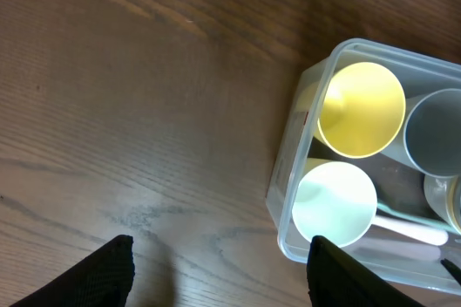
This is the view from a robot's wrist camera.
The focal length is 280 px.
- how much to nudge the hand left or right for the container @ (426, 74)
In centimetres, please.
- Right by 17.4 cm
- By how much should the gripper move forward to bring its tips level with the container, in centimetres?
- 16.6 cm
- you need to point at the container - up or down in your camera picture?
- Up
